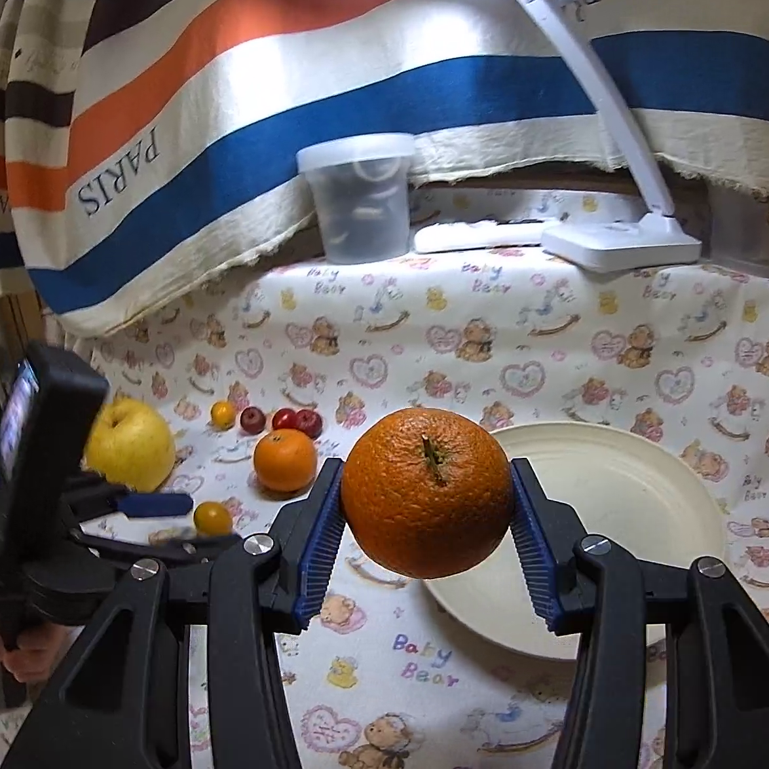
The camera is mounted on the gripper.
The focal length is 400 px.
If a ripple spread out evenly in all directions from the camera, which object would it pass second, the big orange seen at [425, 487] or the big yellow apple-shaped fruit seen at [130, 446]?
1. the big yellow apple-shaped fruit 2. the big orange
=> 1
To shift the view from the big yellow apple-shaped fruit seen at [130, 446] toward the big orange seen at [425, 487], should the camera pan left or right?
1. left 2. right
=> 2
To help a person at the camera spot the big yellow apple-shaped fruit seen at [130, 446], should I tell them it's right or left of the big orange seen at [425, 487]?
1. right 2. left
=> 2
